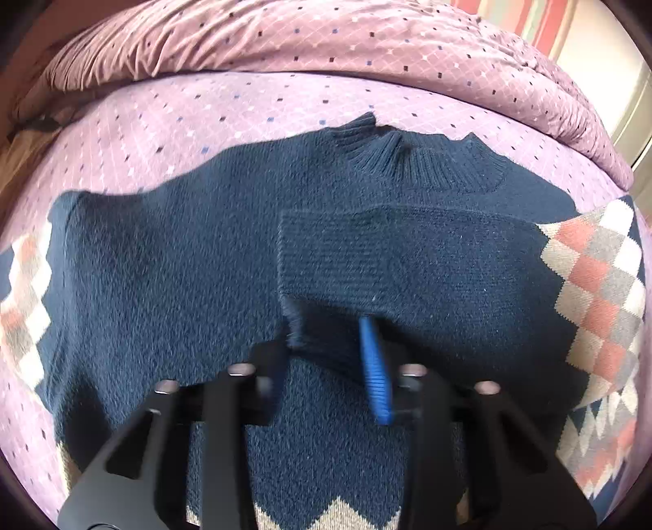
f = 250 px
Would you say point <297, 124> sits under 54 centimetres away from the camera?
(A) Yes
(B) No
(A)
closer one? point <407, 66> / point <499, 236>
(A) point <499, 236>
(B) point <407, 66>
(A)
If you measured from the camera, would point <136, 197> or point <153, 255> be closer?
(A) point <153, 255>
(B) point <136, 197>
(A)
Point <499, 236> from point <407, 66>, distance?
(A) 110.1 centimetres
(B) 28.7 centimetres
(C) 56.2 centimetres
(B)
